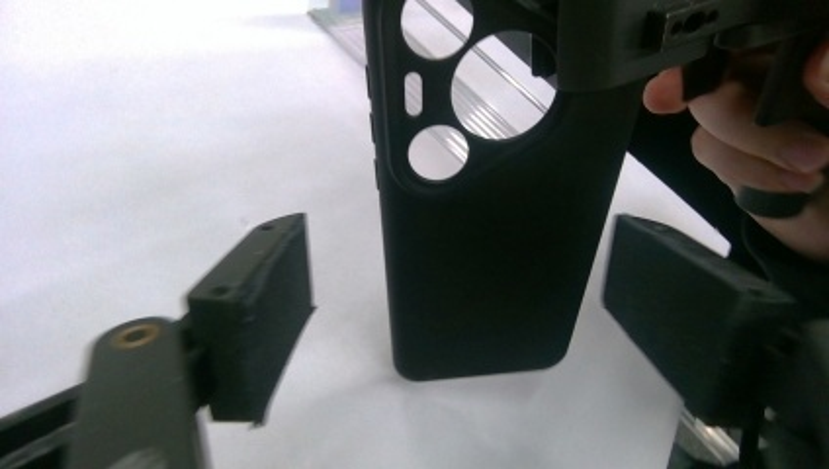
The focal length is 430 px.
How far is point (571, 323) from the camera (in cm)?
17.1
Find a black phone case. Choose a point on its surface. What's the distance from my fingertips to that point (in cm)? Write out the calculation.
Where the fingertips would meet: pixel (452, 242), depth ≈ 11.2 cm
Black phone case: pixel (493, 229), depth ≈ 13.9 cm
Ahead = object depth - fingertip depth = 13.9 - 11.2 = 2.7 cm
Right of the fingertips ≈ 1.6 cm
Down from the fingertips ≈ -0.4 cm
Total distance = √(ahead² + right² + down²) = √(2.7² + 1.6² + (-0.4)²) = 3.2 cm
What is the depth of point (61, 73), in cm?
22.1
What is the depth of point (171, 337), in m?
0.065
